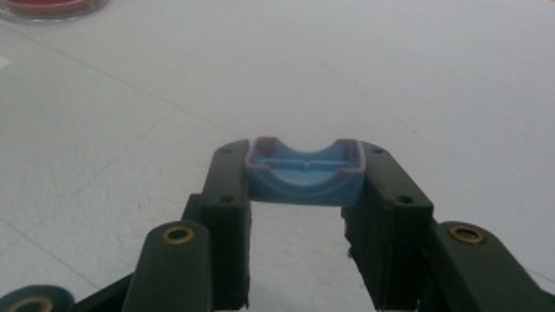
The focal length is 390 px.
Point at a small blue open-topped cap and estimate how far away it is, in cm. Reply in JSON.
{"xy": [293, 177], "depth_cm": 7.5}
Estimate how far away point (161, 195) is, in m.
0.164
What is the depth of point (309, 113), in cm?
20.9
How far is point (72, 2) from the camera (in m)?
0.249
